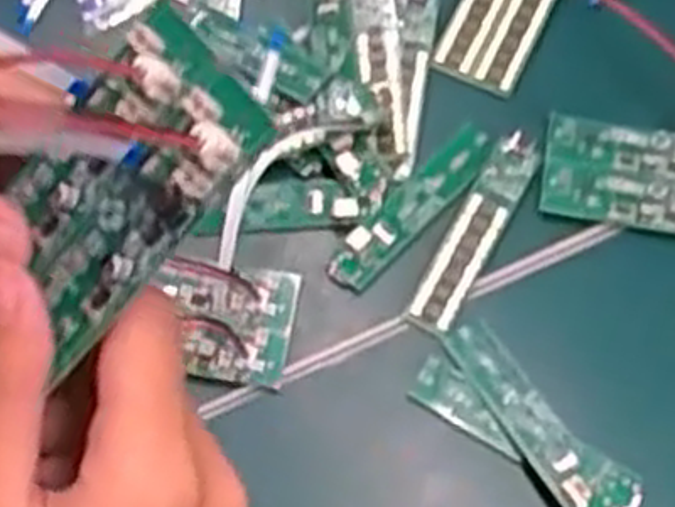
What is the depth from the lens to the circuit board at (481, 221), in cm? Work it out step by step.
Edges: (527, 136), (420, 329)
True span across the line of sight ≈ 8.3 cm
Span in pixels = √((527 - 420)² + (329 - 136)²) = 221 px
Focal length ≈ 1230 px
Distance = focal length · true span / span in pixels = 1230 · 8.3 / 221 = 46.2 cm
